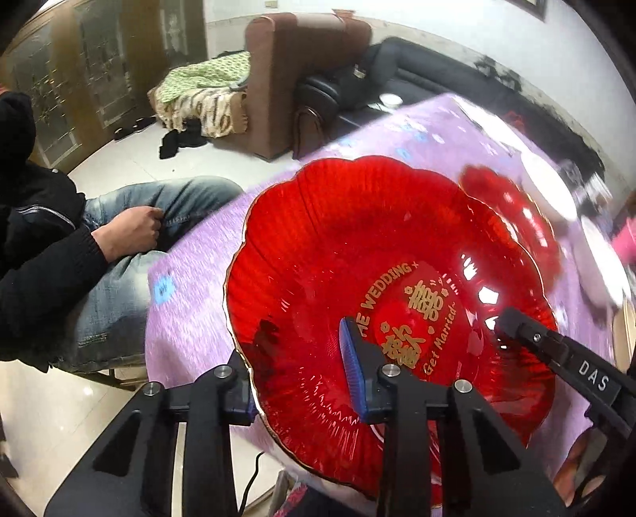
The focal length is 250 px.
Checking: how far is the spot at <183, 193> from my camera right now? Roughly 445 millimeters
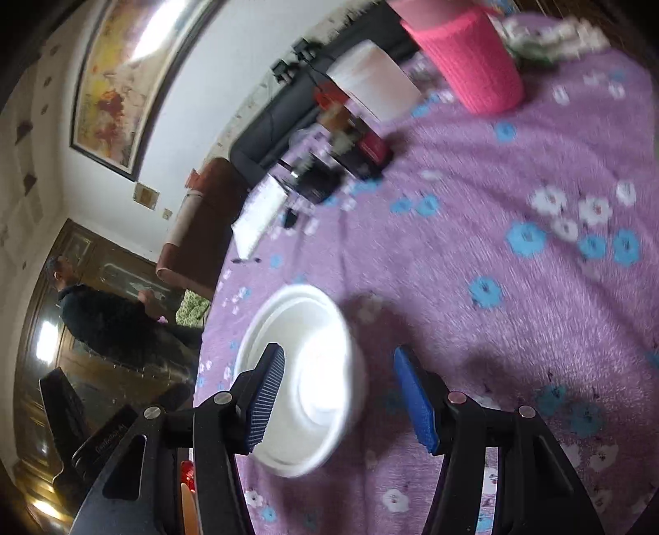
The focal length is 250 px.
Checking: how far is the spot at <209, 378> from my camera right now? Roughly 408 millimeters
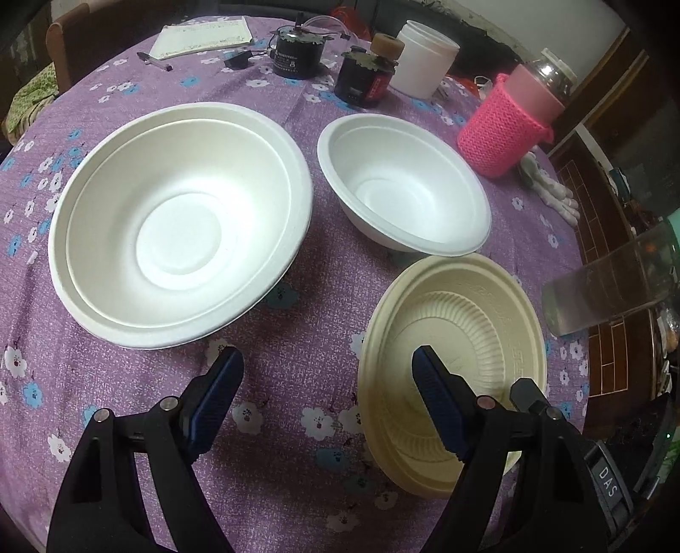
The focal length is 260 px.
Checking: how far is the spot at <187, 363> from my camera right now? Roughly 126 millimeters
